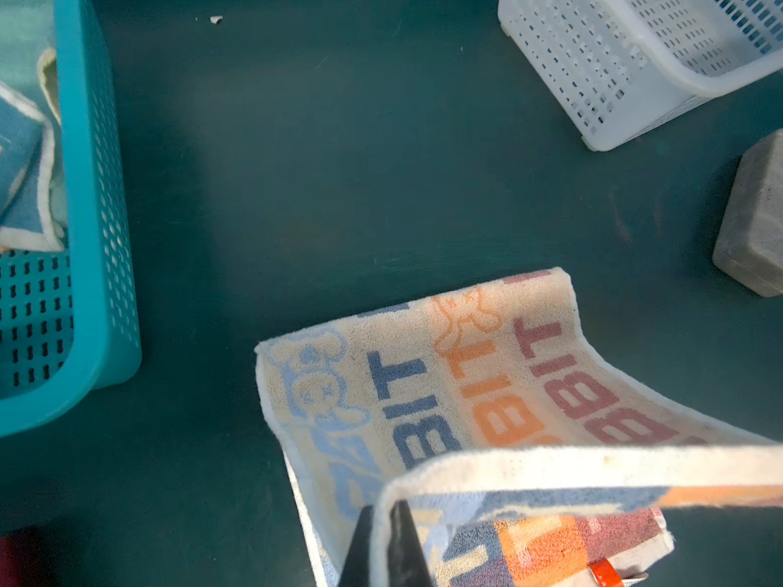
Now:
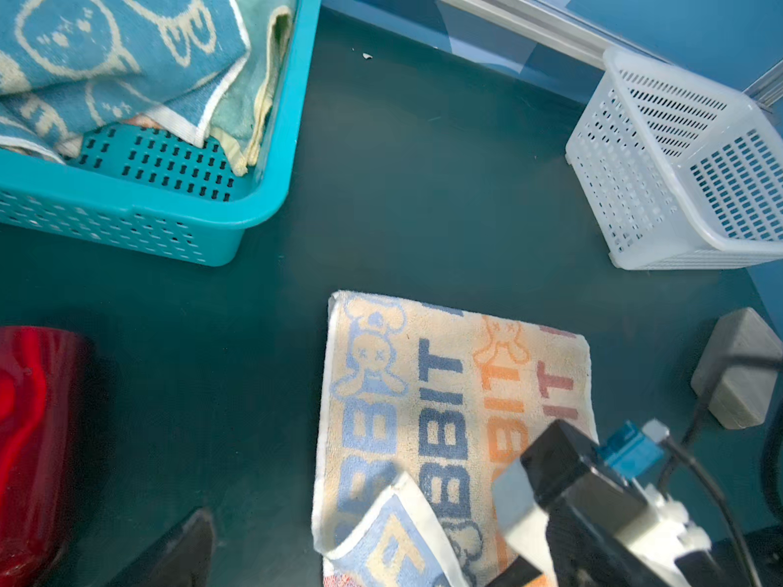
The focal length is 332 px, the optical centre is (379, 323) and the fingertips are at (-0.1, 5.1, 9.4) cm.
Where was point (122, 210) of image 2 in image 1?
out of view
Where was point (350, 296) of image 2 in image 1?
[272, 343]
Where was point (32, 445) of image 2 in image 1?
out of view
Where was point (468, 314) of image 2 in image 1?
[414, 303]
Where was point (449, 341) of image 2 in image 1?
[401, 342]
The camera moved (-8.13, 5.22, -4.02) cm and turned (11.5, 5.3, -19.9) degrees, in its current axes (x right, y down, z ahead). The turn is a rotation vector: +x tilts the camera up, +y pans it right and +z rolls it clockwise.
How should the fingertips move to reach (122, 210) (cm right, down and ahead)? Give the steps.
Same point in image 1: out of view, so can't triangulate
Estimated depth ≈ 14.4 cm
Right of the camera ≈ -11.1 cm
Down from the camera ≈ -4.6 cm
Offset = (right, down, depth) − fingertips = (-11.1, -4.6, 14.4) − (-0.1, 5.1, 9.4) = (-11.0, -9.7, 5.0) cm
Would the fingertips close on that exact spot? no
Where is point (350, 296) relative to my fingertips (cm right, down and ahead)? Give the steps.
Same point in image 1: (272, 343)
Lens distortion: small
With the camera's turn undone = (272, 343) rotated by (-11.5, -5.3, 19.9) degrees = (222, 366)
Disparity in x = 222 − 350 = -128 px
Pixels from centre = 222 − 379 = -157 px
Depth = (focal length × move right − pixels from centre × move ahead) / disparity = (332 × (-8.13) − (-157) × (-4.02)) / (-128) = (-2699.16 − 631.14) / (-128) = -3330.3 / (-128) = 26.0 cm
Right of the camera = (x − centre x) × depth / focal length = (350 − 379) × 26.0 / 332 = -2.3 cm
Down from the camera = (y − centre y) × depth / focal length = (296 − 323) × 26.0 / 332 = -2.1 cm
Offset = (right, down, depth) − fingertips = (-2.3, -2.1, 26.0) − (-0.1, 5.1, 9.4) = (-2.2, -7.2, 16.6) cm
Would the fingertips close on that exact spot? no
